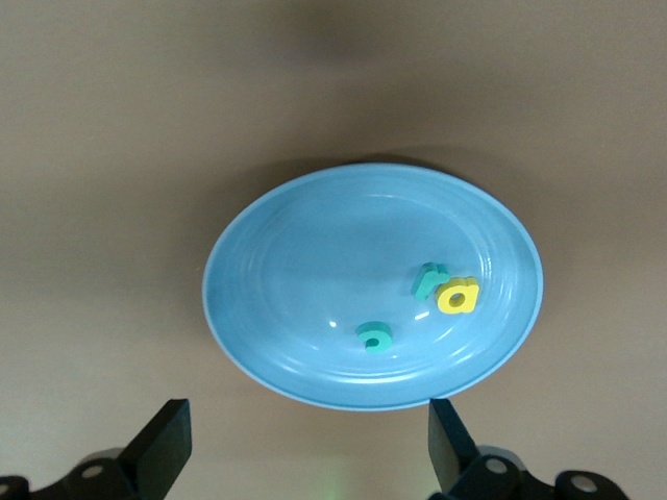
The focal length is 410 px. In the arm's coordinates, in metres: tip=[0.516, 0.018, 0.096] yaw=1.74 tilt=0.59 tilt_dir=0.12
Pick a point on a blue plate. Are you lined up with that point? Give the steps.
Blue plate: at (320, 260)
Spot straight below the gripper: (322, 257)
Gap right in the picture ≈ -0.001 m
Gap up in the picture ≈ -0.003 m
Picture right, in the arm's axes = (cos(yaw), sin(yaw)) = (cos(1.74), sin(1.74)) = (-0.168, 0.986)
Picture up, in the arm's axes = (-sin(yaw), cos(yaw)) = (-0.986, -0.168)
Move = gap right × picture right + gap up × picture up = -0.001 × (-0.168, 0.986) + (-0.003) × (-0.986, -0.168) = (0.003, 0.000) m
Target = tip + move = (0.516, 0.018) + (0.003, 0.000) = (0.519, 0.018) m
Length of the move = √(0.003² + 0.000²) = 0.003 m
Lined up (within 0.02 m)? 0.003 < 0.02, so yes
